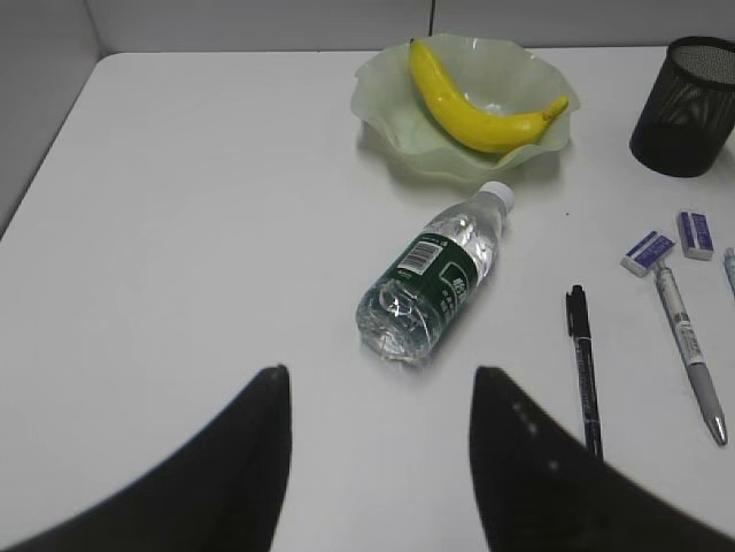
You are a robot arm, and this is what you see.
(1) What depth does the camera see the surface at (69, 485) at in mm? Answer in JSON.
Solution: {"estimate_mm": 343}
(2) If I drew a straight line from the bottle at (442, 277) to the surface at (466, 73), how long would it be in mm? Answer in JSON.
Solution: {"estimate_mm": 312}
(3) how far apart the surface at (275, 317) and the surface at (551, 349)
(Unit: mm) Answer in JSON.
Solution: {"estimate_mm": 205}
